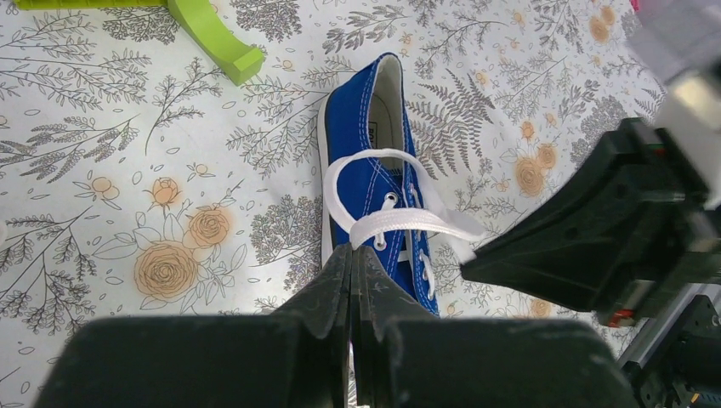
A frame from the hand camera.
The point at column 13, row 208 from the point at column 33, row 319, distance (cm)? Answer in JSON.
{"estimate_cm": 6.9}

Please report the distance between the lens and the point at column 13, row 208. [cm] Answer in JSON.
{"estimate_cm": 22.5}

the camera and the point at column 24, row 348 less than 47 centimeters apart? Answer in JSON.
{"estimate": true}

